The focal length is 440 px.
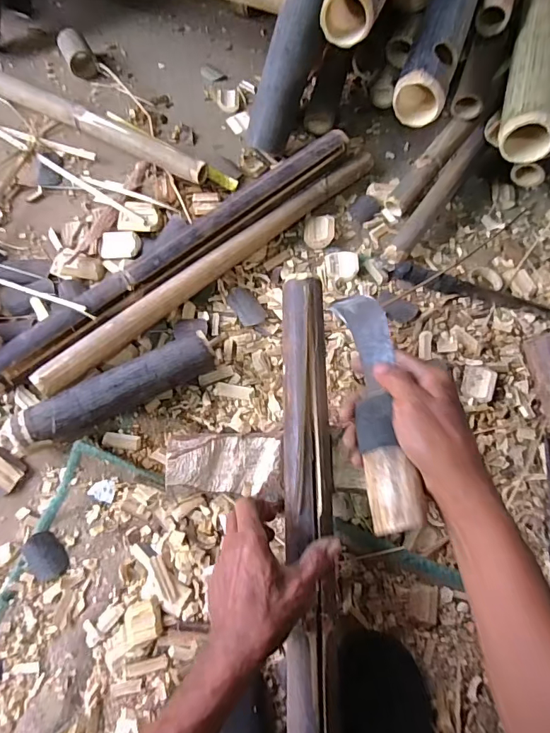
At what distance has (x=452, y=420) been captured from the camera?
0.34 metres

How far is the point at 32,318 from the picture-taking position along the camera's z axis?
0.64 meters

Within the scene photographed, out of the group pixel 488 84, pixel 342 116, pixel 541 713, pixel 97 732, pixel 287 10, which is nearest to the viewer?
pixel 541 713

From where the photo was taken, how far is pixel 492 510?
319mm

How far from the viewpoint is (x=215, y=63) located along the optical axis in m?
0.85

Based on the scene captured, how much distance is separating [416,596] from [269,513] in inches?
8.37

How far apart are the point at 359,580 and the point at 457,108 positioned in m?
0.73

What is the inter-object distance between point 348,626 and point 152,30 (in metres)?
1.13

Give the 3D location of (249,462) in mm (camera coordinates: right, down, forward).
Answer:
(-30, 115, 536)

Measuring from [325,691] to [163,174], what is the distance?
753 mm

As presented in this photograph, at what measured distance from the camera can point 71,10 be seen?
0.90m

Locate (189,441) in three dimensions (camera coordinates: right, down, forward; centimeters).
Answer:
(-10.1, 8.8, 52.7)

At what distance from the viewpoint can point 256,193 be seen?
662mm

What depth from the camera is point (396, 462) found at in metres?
0.36

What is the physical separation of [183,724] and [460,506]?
25.8 cm

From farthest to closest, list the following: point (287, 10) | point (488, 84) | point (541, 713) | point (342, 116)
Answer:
point (342, 116)
point (488, 84)
point (287, 10)
point (541, 713)

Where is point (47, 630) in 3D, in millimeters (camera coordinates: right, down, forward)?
(-252, 292, 502)

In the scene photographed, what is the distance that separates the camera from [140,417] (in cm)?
58.4

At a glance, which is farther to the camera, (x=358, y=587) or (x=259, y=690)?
(x=358, y=587)

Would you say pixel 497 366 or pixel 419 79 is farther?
pixel 497 366

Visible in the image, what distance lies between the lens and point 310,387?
51.6 centimetres

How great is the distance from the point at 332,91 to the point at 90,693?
3.023ft

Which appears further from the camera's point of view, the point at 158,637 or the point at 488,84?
the point at 488,84
